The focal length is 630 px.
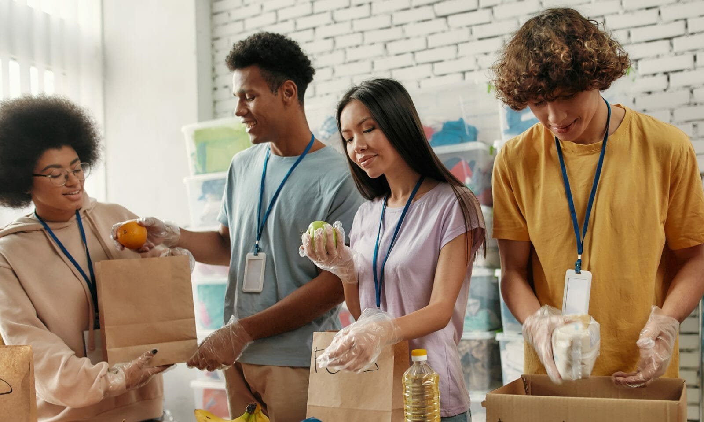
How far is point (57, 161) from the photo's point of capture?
1960mm

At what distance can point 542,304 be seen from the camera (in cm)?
165

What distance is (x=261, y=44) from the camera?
219 centimetres

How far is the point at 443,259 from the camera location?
1554 millimetres

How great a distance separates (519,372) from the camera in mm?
3199

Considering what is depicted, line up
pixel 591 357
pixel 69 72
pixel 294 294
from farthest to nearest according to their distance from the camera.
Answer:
pixel 69 72 → pixel 294 294 → pixel 591 357

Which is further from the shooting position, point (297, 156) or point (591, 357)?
point (297, 156)

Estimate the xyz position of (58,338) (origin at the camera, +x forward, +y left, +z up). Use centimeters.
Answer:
(179, 83, -36)

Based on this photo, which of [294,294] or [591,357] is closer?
[591,357]

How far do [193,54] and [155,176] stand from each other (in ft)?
3.12

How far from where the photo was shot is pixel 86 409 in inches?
71.4

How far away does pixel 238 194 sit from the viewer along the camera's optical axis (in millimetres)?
2273

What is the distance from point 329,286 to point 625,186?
0.90 meters

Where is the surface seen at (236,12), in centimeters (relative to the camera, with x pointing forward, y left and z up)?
(476, 87, 150)

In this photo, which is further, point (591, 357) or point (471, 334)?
point (471, 334)

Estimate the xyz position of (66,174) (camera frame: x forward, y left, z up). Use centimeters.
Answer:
(196, 88, 11)

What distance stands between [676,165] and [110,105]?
4.37 m

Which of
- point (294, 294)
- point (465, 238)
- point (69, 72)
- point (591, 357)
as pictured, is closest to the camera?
point (591, 357)

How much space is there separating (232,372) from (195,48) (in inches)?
124

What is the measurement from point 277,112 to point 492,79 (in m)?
0.81

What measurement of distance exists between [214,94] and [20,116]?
2.87 meters

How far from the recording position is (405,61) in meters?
4.16

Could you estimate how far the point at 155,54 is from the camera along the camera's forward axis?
475 centimetres
